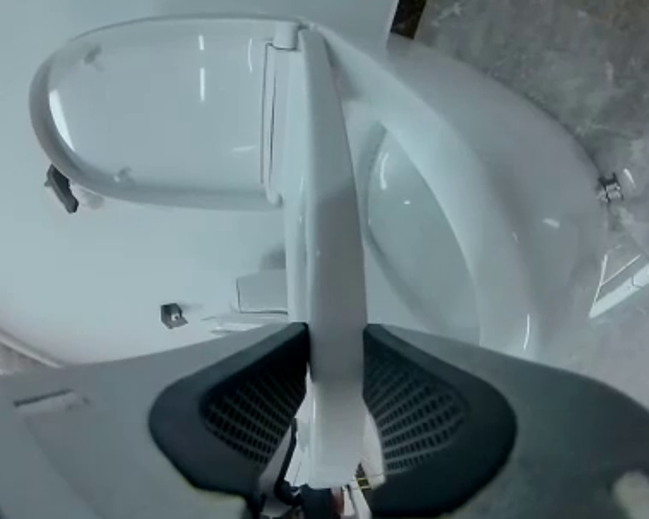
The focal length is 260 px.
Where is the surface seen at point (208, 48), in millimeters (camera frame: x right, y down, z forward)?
(-197, -327, 309)

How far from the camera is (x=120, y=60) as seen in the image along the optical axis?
11.32 inches

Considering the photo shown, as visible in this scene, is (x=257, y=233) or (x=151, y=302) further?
(x=151, y=302)

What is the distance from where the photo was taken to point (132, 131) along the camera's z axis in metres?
0.402

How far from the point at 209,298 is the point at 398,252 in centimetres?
130.8

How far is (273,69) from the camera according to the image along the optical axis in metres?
0.346

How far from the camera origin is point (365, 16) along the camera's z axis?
1.602ft

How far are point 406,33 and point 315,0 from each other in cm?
29.7

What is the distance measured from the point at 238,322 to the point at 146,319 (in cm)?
82.2

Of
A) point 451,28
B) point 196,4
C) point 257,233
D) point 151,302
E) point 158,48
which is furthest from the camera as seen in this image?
point 151,302

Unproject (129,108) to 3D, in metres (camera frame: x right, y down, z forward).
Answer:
(-0.374, -0.259, 0.365)

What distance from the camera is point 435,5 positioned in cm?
45.3

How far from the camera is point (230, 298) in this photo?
5.024 feet

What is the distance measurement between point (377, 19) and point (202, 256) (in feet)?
3.760

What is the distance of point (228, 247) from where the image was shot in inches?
45.07

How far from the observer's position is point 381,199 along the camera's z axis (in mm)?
472

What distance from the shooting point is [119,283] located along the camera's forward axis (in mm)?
1131

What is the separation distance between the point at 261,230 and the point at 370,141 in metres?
0.804

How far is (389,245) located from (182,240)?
0.908 m

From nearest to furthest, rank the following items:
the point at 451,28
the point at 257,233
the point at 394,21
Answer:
the point at 451,28
the point at 394,21
the point at 257,233

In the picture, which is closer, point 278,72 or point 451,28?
point 278,72

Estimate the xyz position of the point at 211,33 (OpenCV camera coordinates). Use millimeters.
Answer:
(-184, -336, 284)

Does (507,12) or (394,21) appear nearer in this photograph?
(507,12)
